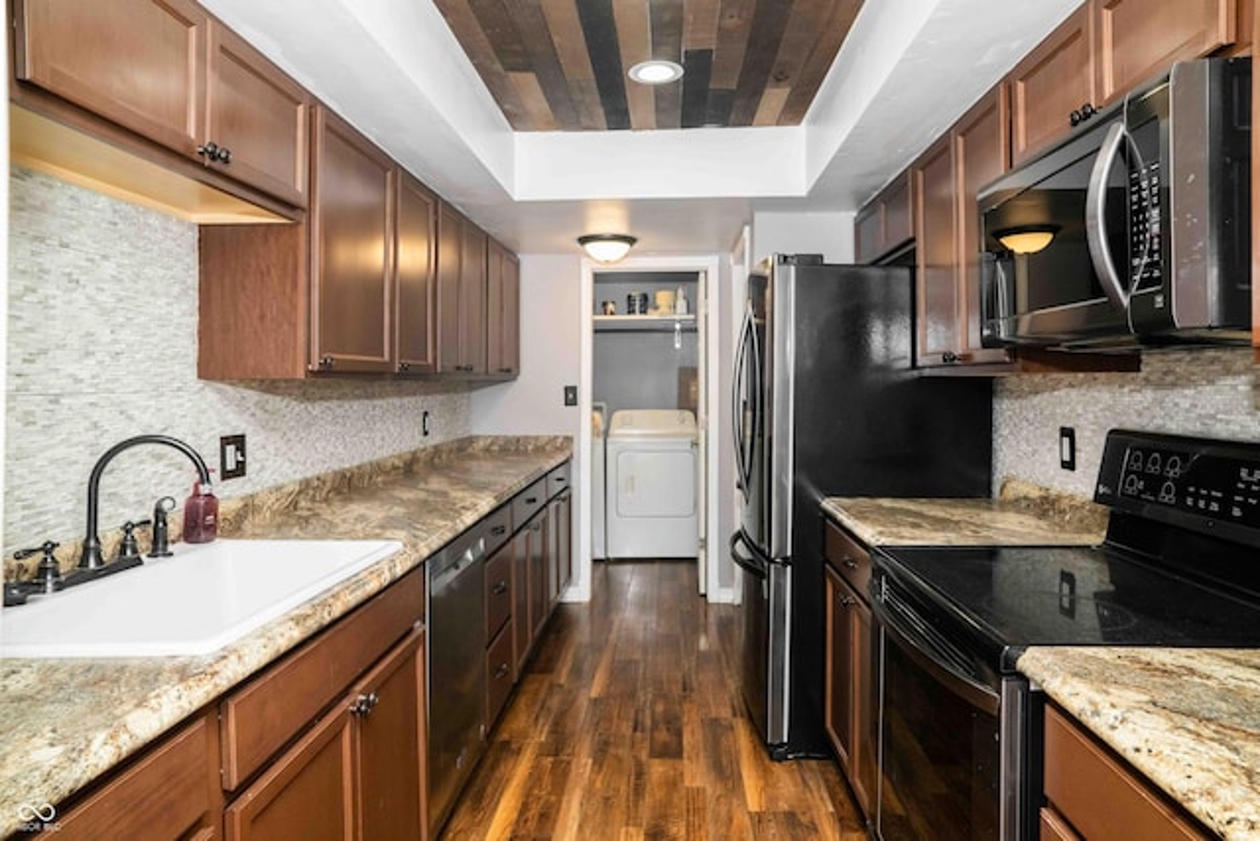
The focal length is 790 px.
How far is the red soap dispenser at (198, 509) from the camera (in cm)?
185.2
